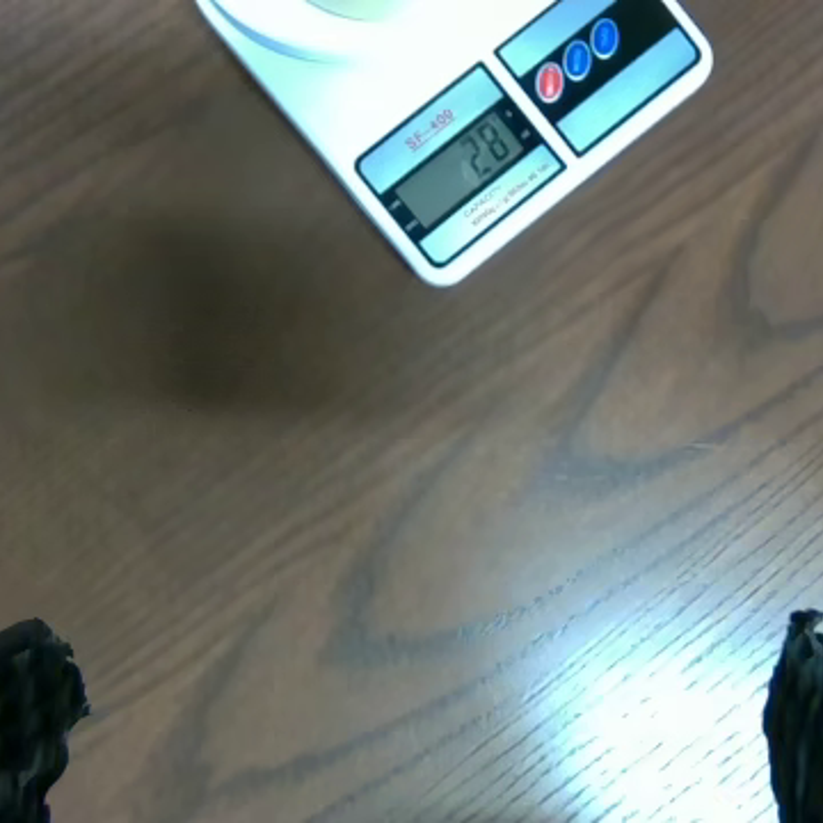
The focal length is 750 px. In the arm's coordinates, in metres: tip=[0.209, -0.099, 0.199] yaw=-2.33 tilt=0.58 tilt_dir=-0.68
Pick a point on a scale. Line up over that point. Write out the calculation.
Scale: at (462, 104)
Where the gripper would land: (447, 556)
Offset right in the picture: about 0.005 m
Offset up in the picture: about 0.180 m
Picture right, in the arm's axes = (cos(yaw), sin(yaw)) = (cos(-2.33), sin(-2.33)) = (-0.688, -0.725)
Picture up, in the arm's axes = (-sin(yaw), cos(yaw)) = (0.725, -0.688)
Move = offset right * picture right + offset up * picture up = 0.005 * (-0.688, -0.725) + 0.180 * (0.725, -0.688) = (0.127, -0.127) m
New position = tip + move = (0.209, -0.099) + (0.127, -0.127) = (0.336, -0.226) m
Length of the move = sqrt(0.127^2 + (-0.127)^2) = 0.180 m
Lined up already (within 0.02 m)? 0.180 >= 0.02, so no
